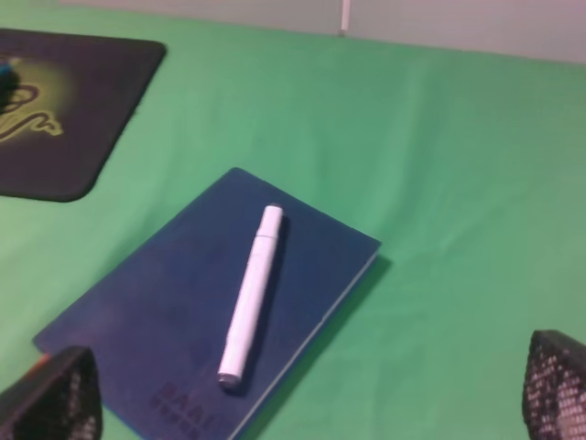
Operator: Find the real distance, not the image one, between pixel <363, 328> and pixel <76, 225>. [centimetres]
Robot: It's about 25.8 centimetres.
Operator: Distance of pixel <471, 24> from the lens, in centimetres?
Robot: 62.1 centimetres, roughly.
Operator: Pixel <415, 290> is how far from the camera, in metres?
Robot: It's roughly 0.435 metres from the lens.
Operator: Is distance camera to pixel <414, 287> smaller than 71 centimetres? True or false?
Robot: true
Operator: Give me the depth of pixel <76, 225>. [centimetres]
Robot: 47.9 centimetres from the camera.
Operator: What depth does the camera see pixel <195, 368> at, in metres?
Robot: I'd say 0.372 metres.
